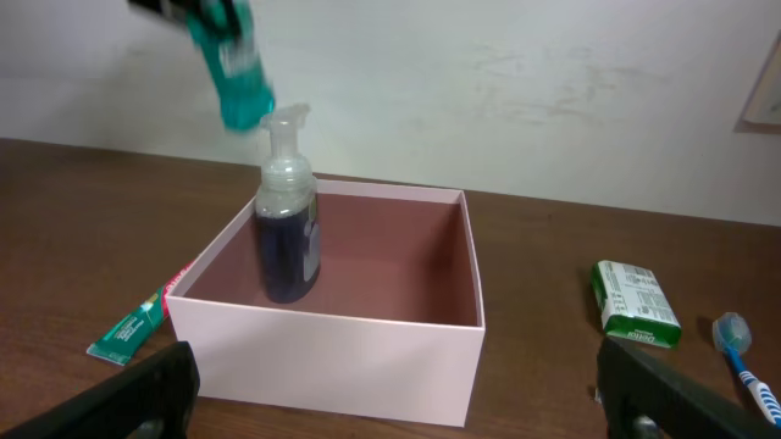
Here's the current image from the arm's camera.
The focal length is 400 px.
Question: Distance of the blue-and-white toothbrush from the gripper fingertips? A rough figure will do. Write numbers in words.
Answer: thirty-nine centimetres

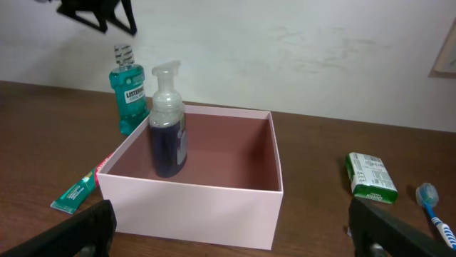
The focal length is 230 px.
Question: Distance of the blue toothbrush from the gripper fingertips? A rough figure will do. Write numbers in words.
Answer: thirty-nine centimetres

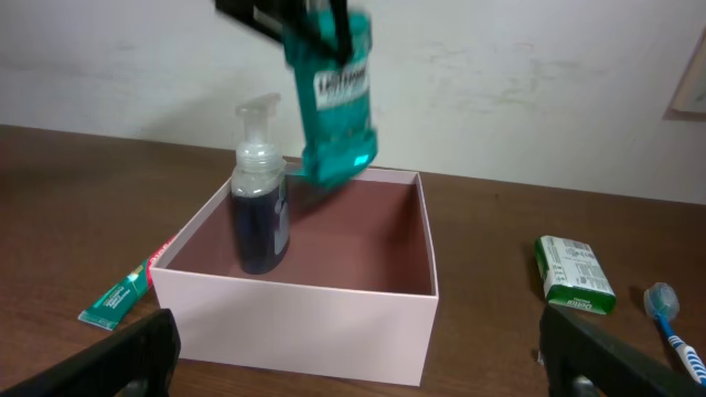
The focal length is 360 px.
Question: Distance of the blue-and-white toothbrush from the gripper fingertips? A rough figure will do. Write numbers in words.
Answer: thirty-nine centimetres

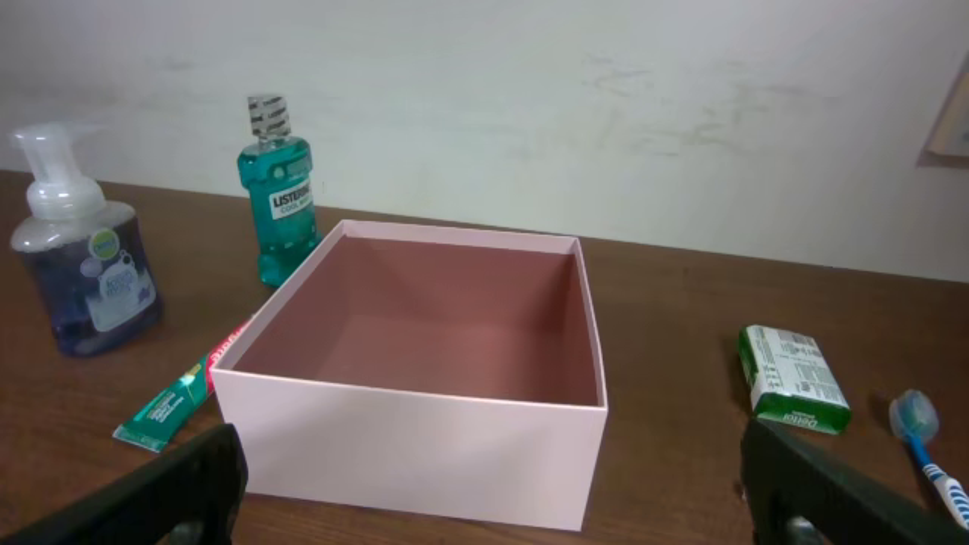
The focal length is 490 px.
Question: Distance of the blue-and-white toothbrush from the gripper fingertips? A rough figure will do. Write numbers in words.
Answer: thirty-eight centimetres

